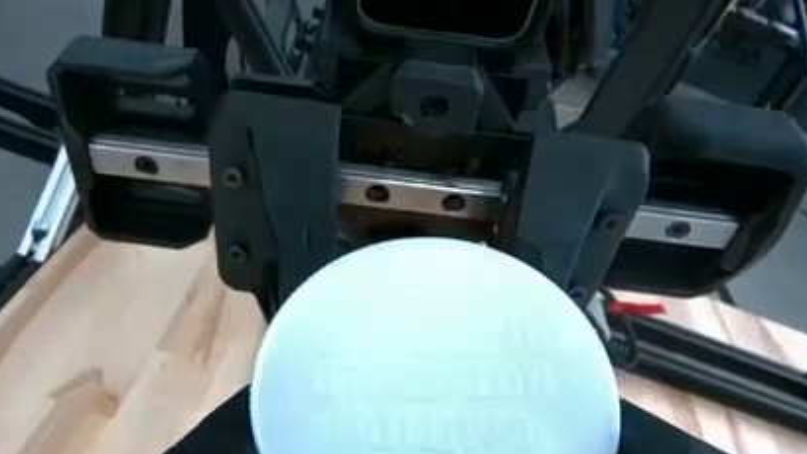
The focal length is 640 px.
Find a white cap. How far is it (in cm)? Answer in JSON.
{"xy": [431, 411], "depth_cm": 7.3}
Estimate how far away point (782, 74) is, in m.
3.649
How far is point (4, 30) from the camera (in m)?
2.240
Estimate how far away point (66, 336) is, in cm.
40.2
